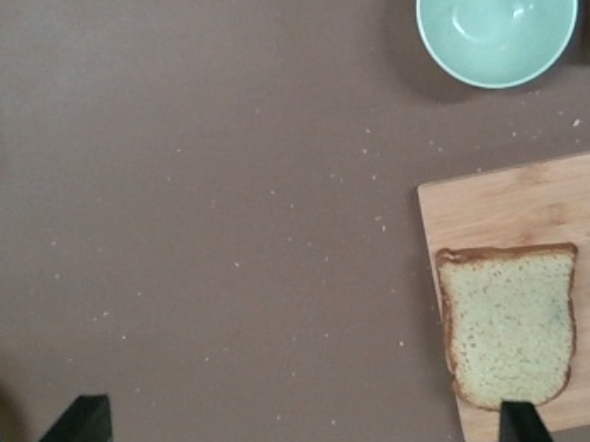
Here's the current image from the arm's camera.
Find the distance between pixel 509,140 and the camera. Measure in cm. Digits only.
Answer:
53.9
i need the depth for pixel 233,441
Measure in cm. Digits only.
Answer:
62.0
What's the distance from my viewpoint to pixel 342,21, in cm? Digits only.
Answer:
53.2
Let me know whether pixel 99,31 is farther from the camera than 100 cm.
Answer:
No
